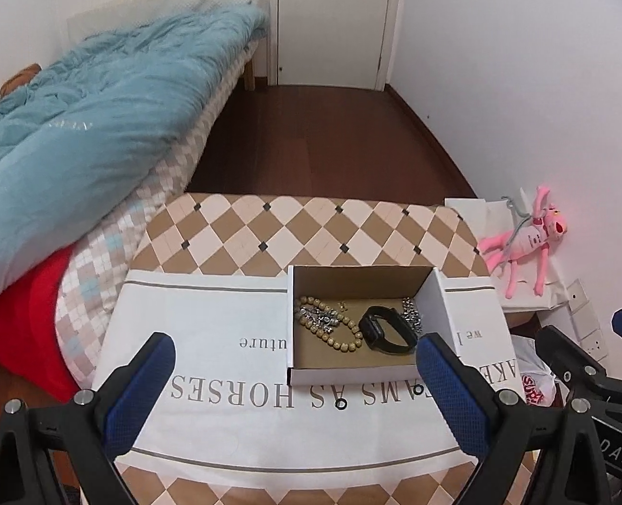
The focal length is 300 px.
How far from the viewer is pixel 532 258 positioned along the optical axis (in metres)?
0.759

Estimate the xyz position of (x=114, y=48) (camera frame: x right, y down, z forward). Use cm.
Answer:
(-113.7, -120.7, 112.3)

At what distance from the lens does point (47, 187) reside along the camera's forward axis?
28.4cm

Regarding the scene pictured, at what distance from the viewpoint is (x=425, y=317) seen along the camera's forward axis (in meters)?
0.350

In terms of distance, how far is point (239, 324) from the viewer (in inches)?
13.82

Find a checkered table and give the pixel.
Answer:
[272, 225]

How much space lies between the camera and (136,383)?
73 mm

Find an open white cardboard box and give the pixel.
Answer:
[299, 321]

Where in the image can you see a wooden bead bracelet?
[330, 326]

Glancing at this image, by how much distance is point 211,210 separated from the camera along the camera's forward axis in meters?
0.471

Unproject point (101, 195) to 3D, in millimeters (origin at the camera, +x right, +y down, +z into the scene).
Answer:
(-323, -88, 366)

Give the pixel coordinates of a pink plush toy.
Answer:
(526, 235)

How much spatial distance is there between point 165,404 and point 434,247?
0.450 metres

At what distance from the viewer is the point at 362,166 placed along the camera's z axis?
137.4cm

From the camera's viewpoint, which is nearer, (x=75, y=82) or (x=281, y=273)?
(x=281, y=273)

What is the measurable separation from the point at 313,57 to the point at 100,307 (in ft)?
7.231

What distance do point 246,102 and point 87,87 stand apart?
119.9cm

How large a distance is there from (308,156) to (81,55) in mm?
1520

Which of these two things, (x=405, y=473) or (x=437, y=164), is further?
(x=437, y=164)

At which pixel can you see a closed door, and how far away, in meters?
[330, 0], 1.498 meters

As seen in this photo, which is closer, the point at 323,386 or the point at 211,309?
the point at 323,386

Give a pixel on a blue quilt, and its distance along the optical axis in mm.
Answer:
(66, 149), 313 mm

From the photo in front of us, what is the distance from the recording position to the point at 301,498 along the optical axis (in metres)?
0.226
